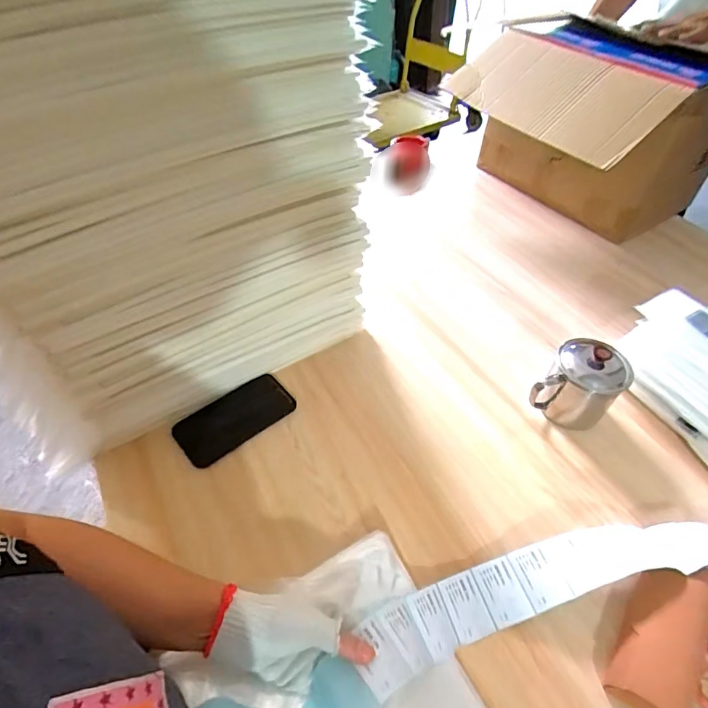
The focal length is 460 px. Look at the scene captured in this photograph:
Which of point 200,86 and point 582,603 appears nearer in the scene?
point 200,86

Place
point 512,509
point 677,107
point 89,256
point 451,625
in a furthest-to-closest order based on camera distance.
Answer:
point 677,107 → point 512,509 → point 451,625 → point 89,256

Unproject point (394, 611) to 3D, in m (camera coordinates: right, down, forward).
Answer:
(0.037, 0.239, 0.424)

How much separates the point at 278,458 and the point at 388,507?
149 millimetres

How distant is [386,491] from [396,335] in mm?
252

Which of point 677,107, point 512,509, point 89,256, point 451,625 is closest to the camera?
point 89,256

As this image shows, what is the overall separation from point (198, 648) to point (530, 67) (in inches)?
39.86

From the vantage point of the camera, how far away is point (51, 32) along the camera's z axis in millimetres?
265

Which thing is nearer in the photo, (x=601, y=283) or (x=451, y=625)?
(x=451, y=625)

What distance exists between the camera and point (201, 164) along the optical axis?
39.5 cm

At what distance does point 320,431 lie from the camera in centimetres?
60.0

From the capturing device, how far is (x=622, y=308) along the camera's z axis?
778mm

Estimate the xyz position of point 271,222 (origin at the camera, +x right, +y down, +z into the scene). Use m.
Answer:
(-0.090, -0.143, 0.498)

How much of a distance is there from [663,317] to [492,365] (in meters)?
0.233

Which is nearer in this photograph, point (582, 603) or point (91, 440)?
point (582, 603)

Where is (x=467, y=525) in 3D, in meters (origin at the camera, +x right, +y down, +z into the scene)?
(0.129, 0.196, 0.522)

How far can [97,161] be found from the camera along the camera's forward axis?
341mm

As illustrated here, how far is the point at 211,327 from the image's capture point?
53.6 cm

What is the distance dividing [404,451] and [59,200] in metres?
0.443

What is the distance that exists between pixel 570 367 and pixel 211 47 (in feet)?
1.719

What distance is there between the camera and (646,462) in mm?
587

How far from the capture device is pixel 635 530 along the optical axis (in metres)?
0.500

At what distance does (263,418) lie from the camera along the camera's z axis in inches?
23.70
